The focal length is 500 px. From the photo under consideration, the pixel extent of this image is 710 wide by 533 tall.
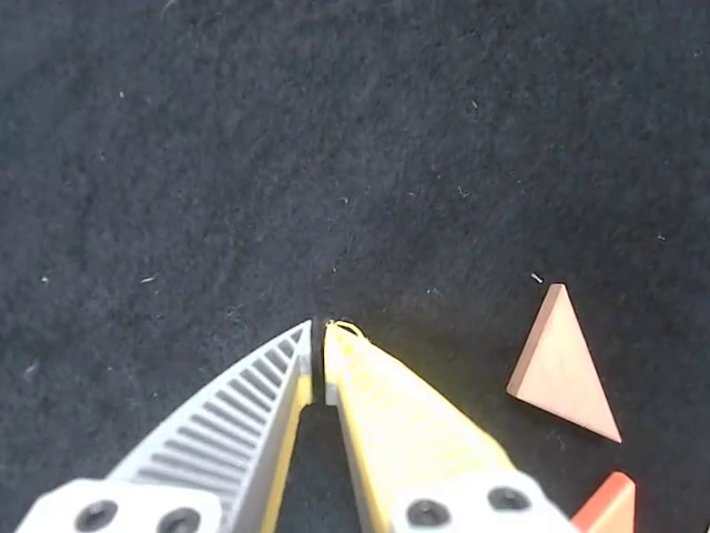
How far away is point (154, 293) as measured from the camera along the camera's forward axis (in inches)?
5.57

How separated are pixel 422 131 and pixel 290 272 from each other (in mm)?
57

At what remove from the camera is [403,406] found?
3.93 inches

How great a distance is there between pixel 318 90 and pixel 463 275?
0.069 m

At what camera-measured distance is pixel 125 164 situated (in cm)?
14.2

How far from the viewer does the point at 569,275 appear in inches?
5.97

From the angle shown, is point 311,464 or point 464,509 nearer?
point 464,509

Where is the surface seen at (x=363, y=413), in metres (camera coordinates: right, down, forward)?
(0.004, 0.030, 0.098)

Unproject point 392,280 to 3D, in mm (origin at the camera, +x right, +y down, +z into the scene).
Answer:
(14, 6, 147)

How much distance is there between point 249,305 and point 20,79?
8.9 cm

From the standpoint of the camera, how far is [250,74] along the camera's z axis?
0.145 m

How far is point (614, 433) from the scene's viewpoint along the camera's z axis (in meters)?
0.150

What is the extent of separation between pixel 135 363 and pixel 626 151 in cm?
15.8

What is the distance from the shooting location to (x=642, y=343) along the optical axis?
0.504ft

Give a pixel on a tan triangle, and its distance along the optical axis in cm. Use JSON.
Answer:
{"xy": [560, 366], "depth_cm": 14.5}

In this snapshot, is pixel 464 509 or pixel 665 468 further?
pixel 665 468

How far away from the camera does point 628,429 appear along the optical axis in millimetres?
153
